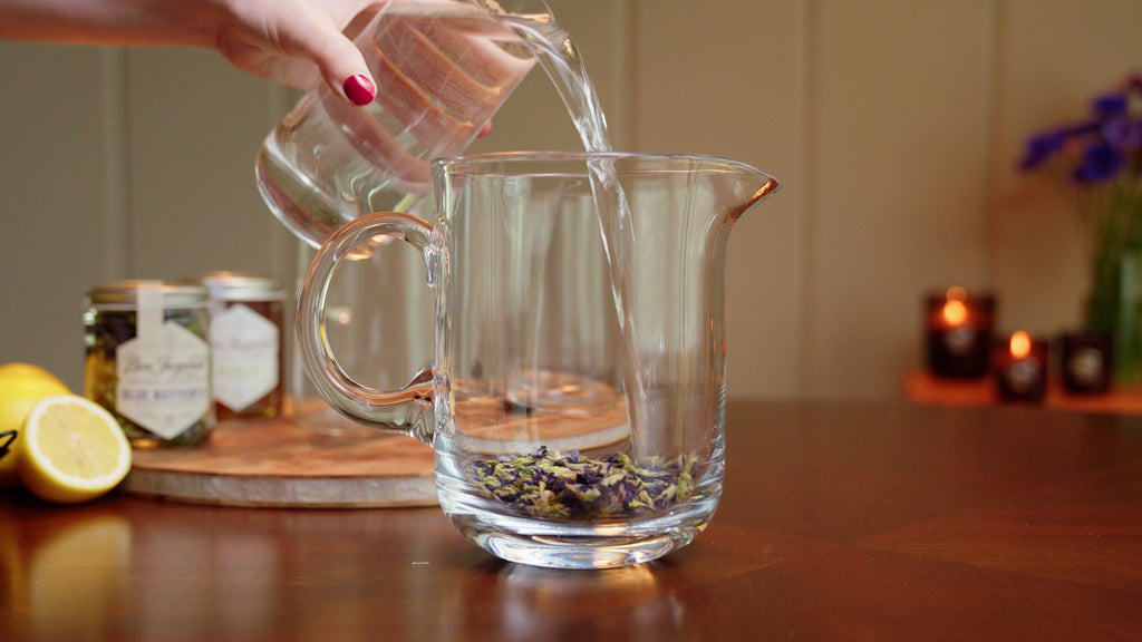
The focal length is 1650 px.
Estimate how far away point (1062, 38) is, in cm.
195.0
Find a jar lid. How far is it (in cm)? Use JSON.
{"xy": [134, 285], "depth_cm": 84.7}
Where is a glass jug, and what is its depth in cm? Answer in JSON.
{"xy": [562, 349], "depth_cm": 63.5}
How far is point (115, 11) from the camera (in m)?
0.879
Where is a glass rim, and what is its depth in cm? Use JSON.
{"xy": [582, 157], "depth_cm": 61.2}
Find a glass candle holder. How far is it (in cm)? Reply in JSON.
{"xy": [958, 332], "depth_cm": 177.8}
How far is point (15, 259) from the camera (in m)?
2.159
